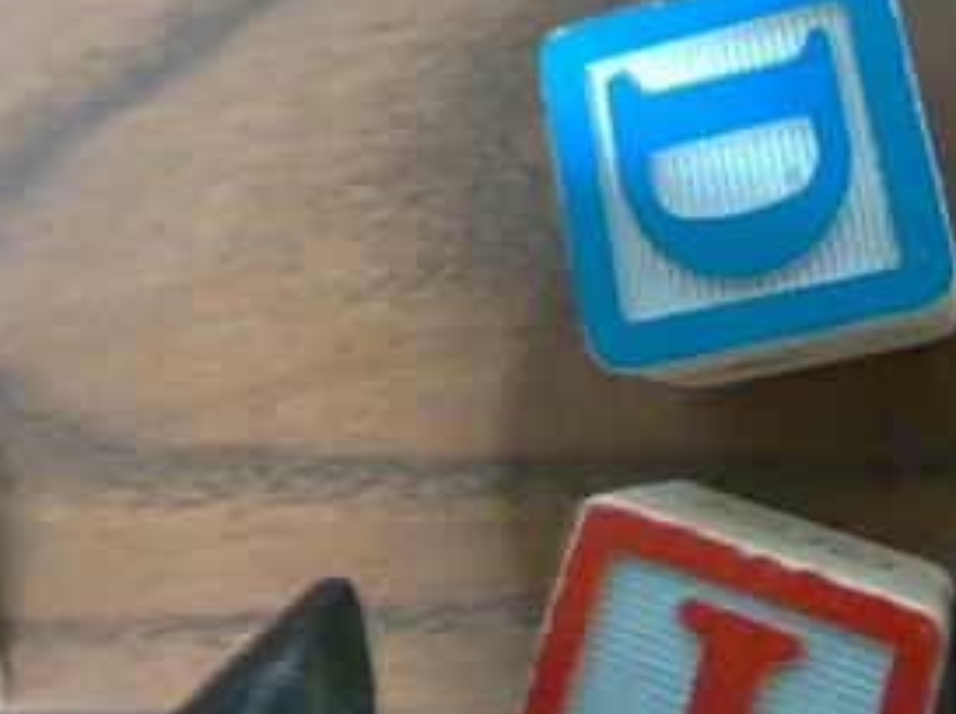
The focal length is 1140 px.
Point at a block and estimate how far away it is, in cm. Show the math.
Pixel: (737, 131)
Edges: (565, 217), (924, 138)
Size in pixels = √((924 − 565)² + (217 − 138)²) = 368 px
Physical size ≈ 3.0 cm
Distance = focal length × physical size / size in pixels = 1140 × 3.0 / 368 = 9.3 cm
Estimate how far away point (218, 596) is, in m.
0.13
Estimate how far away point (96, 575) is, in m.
0.14
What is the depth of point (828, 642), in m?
0.08
